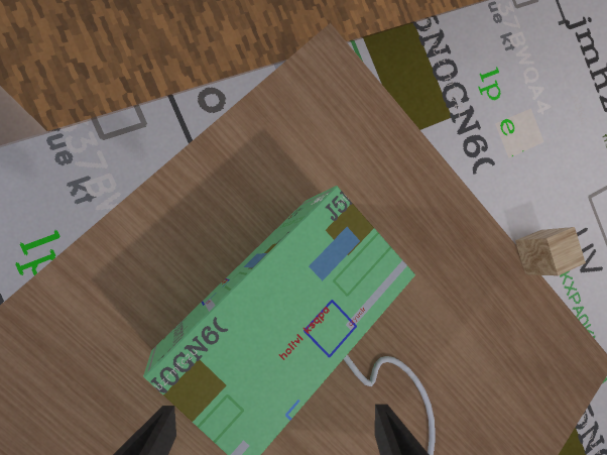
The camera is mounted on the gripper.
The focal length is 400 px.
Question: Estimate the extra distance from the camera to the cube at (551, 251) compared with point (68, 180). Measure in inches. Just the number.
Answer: 2.7

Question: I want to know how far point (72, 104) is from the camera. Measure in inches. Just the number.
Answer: 31.8

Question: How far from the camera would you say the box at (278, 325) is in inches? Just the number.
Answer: 8.4

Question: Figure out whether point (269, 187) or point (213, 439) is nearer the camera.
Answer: point (213, 439)

